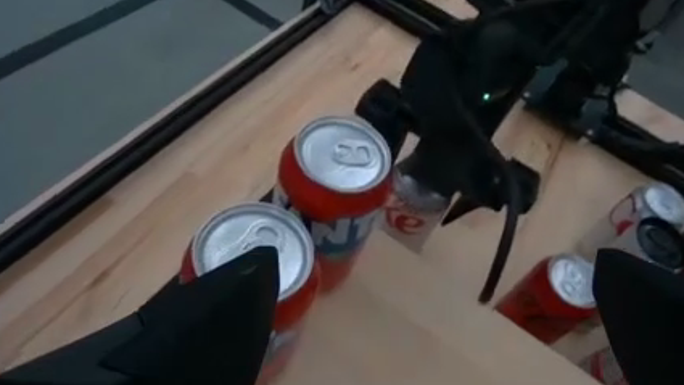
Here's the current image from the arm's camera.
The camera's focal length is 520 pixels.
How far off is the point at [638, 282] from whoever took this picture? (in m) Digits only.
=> 0.086
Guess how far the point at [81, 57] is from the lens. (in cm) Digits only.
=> 172.7
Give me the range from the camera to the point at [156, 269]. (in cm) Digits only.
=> 50.6
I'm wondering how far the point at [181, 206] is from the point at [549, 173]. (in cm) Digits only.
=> 47.2
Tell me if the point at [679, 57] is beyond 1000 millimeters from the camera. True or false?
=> true
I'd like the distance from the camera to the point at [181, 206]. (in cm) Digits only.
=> 55.0
